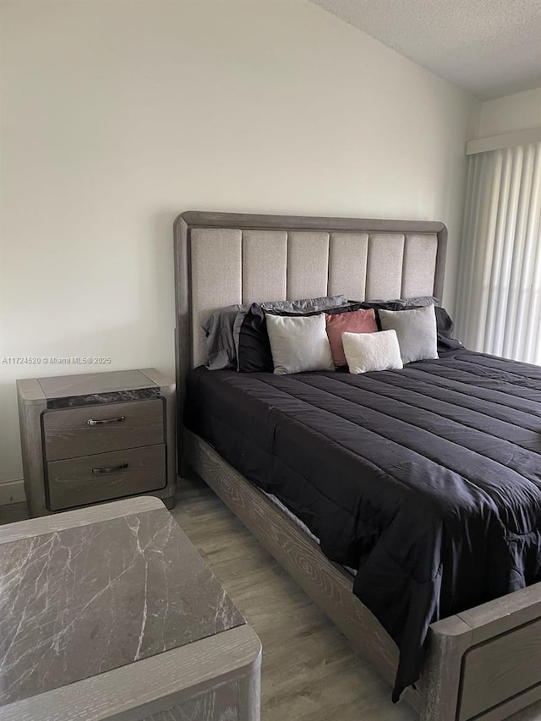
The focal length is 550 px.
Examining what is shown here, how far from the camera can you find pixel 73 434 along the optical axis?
2.45m

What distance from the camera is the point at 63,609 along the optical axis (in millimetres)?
1086

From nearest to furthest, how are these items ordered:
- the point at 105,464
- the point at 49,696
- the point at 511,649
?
the point at 49,696 → the point at 511,649 → the point at 105,464

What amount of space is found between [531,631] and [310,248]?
2.37 meters

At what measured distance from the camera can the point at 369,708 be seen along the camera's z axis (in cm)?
160

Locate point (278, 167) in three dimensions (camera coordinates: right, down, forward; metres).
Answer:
(0.05, -1.13, 3.22)

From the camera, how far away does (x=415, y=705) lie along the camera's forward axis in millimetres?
1459

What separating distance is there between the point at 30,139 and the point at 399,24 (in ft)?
7.01

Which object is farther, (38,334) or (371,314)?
(371,314)

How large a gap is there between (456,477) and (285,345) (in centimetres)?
142

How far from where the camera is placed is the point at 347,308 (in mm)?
3266

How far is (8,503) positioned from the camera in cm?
276

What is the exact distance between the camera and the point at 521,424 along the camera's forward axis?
211 centimetres

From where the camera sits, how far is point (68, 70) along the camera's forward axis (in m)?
2.59

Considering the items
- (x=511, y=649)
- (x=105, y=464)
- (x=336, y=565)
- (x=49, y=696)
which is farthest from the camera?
(x=105, y=464)

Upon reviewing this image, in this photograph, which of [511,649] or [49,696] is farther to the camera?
[511,649]

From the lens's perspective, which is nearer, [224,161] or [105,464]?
[105,464]

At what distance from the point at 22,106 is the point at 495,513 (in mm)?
2566

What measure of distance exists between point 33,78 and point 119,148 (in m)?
0.47

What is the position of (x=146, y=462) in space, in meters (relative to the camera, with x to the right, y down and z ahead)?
(-0.60, 0.49, 2.64)

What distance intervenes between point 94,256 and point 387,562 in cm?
207

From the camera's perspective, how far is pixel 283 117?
3.18 metres

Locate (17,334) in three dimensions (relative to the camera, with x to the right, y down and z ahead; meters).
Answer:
(-1.23, -0.13, 2.67)
